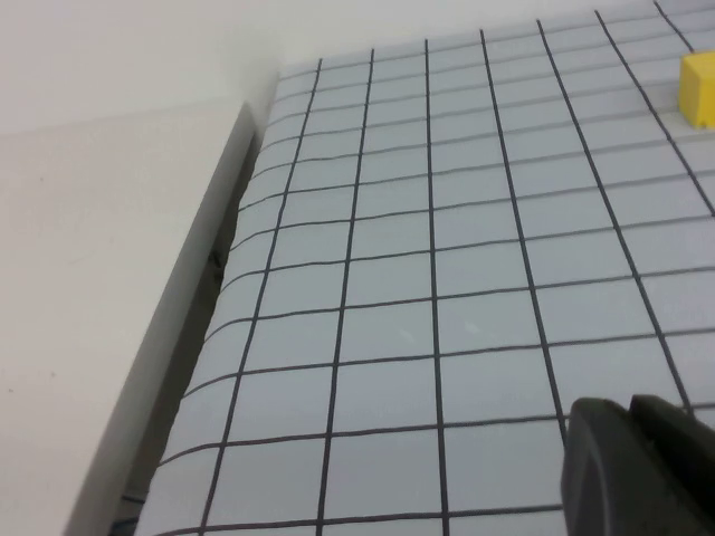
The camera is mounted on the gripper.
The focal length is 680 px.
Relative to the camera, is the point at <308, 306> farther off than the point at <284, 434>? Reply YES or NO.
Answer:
YES
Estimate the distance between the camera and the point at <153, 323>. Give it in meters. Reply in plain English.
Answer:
It's about 0.405 m away.
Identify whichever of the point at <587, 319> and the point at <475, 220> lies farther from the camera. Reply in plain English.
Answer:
The point at <475, 220>.
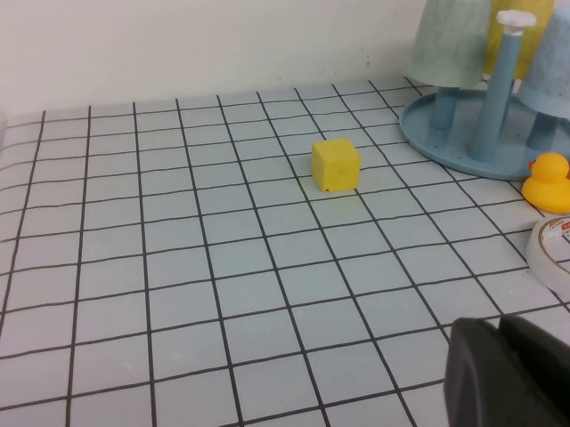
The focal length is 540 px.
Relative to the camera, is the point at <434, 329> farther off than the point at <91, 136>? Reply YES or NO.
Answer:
NO
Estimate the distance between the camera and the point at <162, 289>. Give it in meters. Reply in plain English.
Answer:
It's about 0.393 m away.
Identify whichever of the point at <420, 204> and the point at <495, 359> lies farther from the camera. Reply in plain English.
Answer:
The point at <420, 204>.
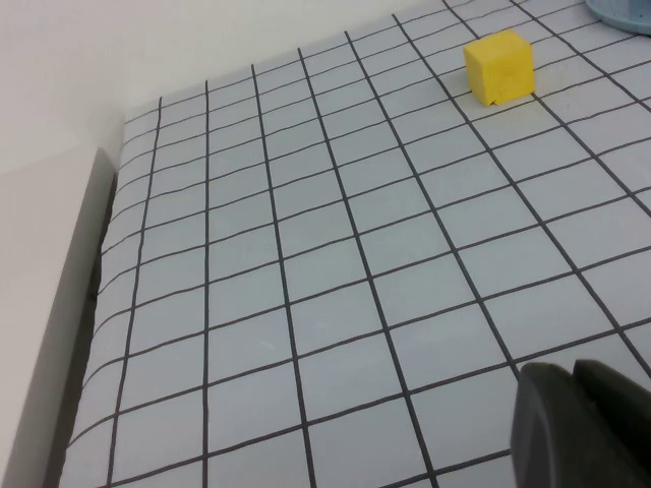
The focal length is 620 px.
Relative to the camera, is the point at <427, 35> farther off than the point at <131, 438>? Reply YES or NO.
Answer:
YES
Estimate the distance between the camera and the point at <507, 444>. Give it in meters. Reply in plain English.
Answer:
It's about 0.244 m away.
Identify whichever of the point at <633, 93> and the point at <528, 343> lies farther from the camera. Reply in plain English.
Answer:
The point at <633, 93>.
